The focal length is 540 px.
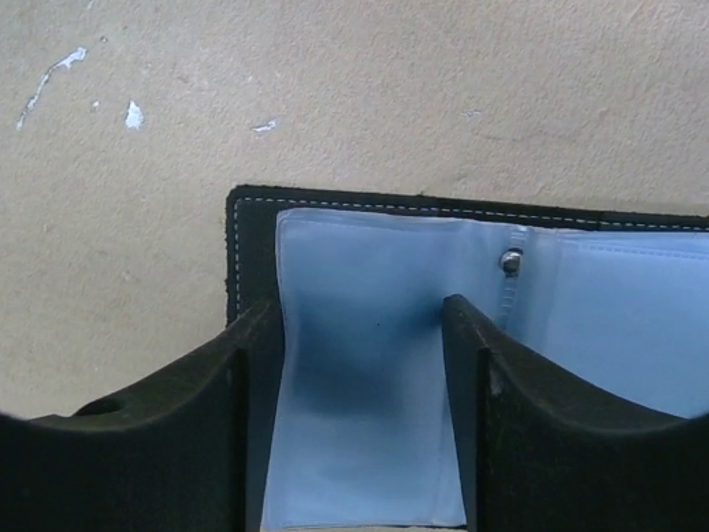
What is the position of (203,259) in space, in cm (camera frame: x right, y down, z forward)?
(-4.4, -0.2, 15.7)

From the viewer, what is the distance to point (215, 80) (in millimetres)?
143

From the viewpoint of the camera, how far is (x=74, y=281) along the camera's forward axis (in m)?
0.16

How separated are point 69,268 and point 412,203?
0.10 meters

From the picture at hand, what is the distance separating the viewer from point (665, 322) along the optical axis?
14.4cm

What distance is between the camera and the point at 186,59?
0.466ft

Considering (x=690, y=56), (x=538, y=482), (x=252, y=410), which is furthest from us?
(x=690, y=56)

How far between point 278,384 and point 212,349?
3.5cm

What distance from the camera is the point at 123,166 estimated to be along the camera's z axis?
0.15m

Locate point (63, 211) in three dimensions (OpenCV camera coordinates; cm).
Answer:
(-8.5, -1.6, 15.7)

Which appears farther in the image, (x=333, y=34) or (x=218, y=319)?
(x=218, y=319)

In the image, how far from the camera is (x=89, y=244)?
0.522 feet

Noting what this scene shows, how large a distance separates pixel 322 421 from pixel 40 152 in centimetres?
11.2

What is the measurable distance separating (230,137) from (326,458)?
0.322 feet

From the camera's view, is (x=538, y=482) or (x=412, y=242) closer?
(x=538, y=482)

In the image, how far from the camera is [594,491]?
0.05 meters

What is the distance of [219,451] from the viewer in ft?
0.27

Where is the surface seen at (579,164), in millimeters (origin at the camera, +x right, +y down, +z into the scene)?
(60, -27, 140)

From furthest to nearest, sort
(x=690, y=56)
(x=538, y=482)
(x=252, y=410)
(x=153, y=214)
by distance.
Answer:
(x=153, y=214), (x=690, y=56), (x=252, y=410), (x=538, y=482)

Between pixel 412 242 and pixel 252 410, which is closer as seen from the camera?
pixel 252 410

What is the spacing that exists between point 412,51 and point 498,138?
1.26 inches

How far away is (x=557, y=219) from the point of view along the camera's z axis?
14.4cm

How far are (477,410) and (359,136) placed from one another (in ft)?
0.26
